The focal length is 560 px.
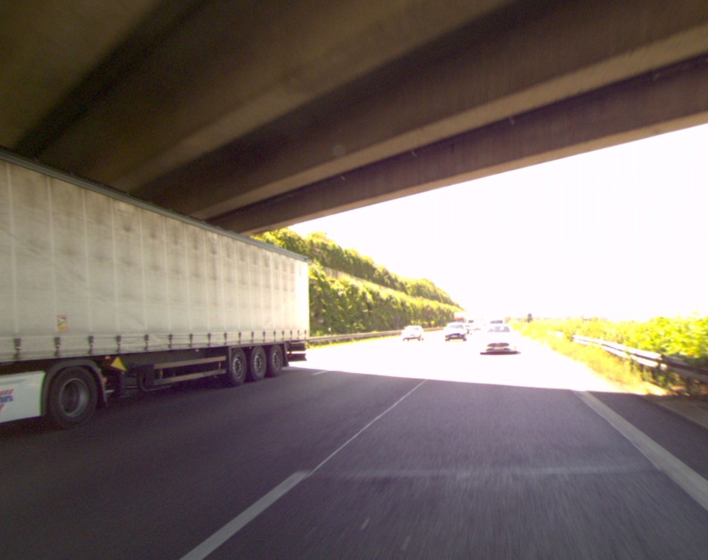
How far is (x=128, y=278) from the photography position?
11.5 metres

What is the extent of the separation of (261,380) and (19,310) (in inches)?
320

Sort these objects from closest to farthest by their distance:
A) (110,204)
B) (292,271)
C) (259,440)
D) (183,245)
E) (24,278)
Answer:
(259,440) → (24,278) → (110,204) → (183,245) → (292,271)

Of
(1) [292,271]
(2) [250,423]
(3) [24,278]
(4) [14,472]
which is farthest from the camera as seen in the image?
(1) [292,271]

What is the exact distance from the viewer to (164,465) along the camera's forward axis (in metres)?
7.41

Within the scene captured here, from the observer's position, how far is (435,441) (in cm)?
759

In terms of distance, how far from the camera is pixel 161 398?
1453 cm

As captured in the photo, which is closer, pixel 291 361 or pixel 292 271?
pixel 292 271

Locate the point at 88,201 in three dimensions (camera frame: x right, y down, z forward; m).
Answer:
(-4.11, -1.22, 10.76)

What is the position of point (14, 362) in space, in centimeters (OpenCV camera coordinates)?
(-442, 121, 901)

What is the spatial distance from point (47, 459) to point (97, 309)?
296 cm

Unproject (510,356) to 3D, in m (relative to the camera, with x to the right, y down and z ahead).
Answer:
(7.63, 3.67, 25.55)

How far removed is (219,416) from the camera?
11.1 meters

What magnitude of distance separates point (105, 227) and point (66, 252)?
1.06 metres

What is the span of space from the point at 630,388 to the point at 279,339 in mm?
10809

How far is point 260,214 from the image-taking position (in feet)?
67.6

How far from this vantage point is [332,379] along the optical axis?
57.4ft

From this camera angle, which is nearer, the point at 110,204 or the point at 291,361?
the point at 110,204

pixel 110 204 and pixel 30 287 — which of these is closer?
pixel 30 287

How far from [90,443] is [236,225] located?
539 inches

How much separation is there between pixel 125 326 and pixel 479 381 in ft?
27.5

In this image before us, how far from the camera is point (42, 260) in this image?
9678 millimetres

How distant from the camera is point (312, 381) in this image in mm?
16915
